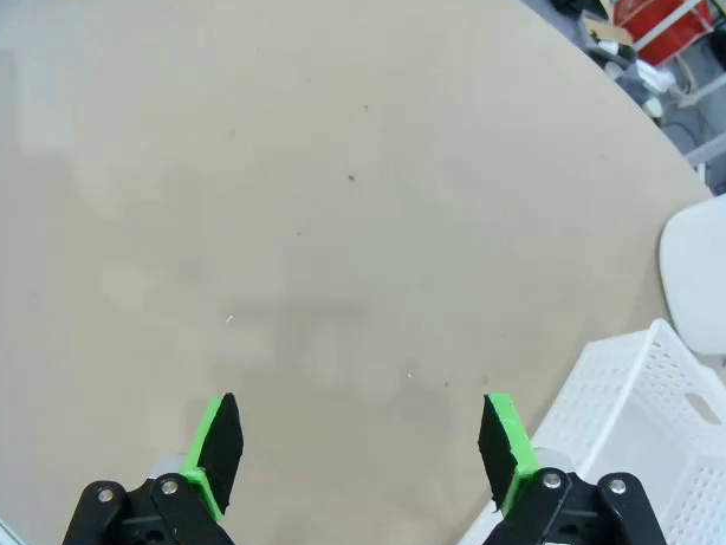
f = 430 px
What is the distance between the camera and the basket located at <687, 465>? Maybe 27.8 centimeters.
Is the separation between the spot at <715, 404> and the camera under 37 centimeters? Yes.
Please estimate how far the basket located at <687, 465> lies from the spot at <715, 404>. That's roughly 10.8 centimeters.
